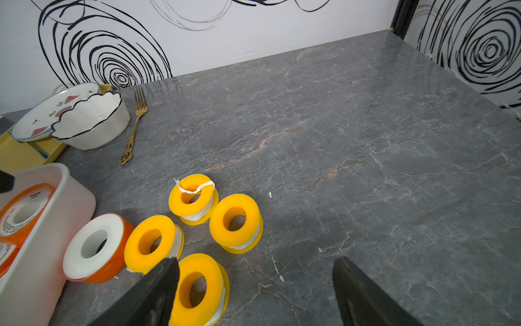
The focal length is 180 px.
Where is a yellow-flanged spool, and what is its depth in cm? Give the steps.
Position in the image: (237, 241)
Endpoints: (210, 232), (260, 216)
Size in pixels = sqrt((260 - 210)^2 + (232 - 216)^2) = 52 px
Actual size ≈ 5.7 cm
Distance from the camera = focal length * actual size / size in pixels = 180 * 5.7 / 52 = 19.7 cm
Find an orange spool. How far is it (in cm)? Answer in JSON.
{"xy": [93, 257], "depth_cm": 20.4}
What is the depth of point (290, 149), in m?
0.280
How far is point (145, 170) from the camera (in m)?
0.308
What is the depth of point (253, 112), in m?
0.350
